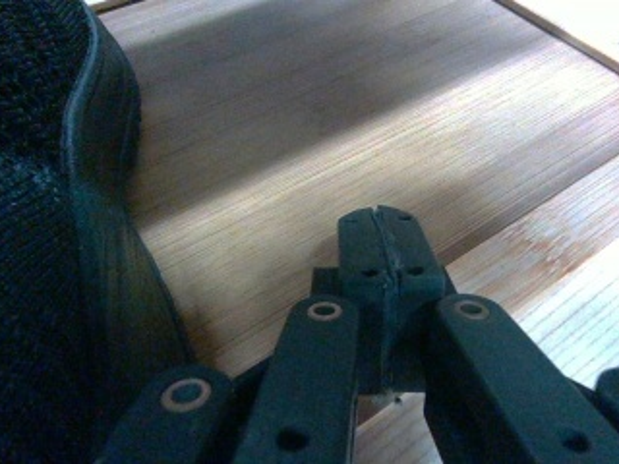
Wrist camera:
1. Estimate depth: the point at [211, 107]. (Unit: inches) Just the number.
6.3
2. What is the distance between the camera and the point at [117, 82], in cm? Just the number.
12.9
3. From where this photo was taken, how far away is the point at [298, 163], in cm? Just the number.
14.2
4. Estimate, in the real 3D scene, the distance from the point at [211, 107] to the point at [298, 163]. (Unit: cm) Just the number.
4.4
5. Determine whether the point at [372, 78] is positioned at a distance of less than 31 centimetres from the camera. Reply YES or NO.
YES
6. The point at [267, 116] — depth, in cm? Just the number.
15.5
